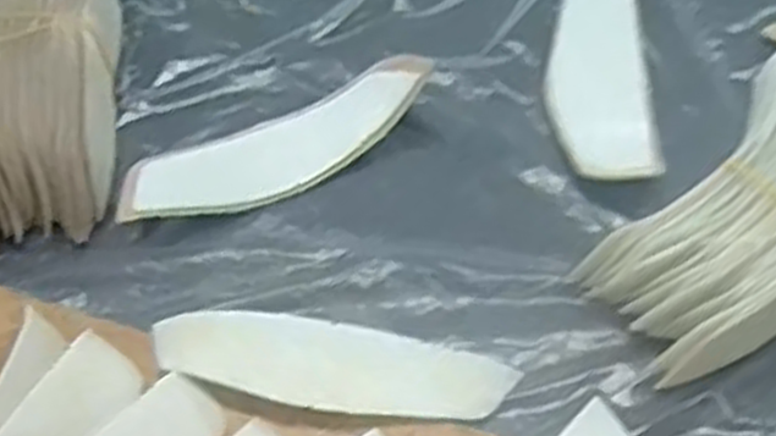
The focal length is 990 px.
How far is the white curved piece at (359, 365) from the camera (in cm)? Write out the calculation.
Edge pixels: (150, 332), (510, 393)
Actual size ≈ 16.1 cm
Size in the image = sqrt((510 - 150)^2 + (393 - 332)^2) = 365 px
Depth = focal length * actual size / size in the image = 990 * 16.1 / 365 = 43.7 cm
